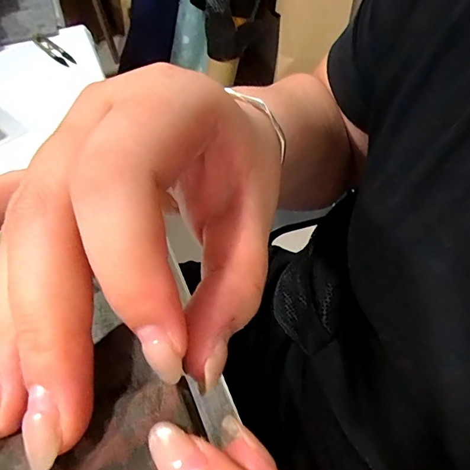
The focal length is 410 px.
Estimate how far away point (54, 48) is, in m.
0.607
